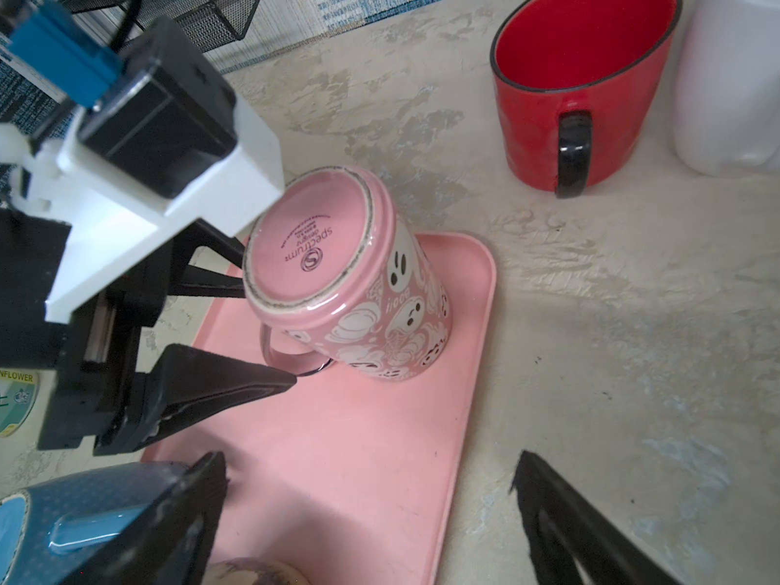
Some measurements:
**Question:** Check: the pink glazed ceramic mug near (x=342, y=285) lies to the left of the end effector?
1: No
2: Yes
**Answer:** 2

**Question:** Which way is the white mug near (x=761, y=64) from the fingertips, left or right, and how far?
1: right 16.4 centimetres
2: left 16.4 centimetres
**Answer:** 1

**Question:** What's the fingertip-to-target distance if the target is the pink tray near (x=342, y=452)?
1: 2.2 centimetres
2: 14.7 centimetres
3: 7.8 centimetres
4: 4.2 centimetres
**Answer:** 2

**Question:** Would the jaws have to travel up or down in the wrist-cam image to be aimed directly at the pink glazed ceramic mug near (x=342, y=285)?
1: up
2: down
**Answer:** 1

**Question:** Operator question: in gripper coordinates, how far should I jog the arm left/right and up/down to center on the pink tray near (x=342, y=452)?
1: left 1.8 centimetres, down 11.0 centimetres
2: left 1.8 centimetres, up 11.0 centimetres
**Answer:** 1

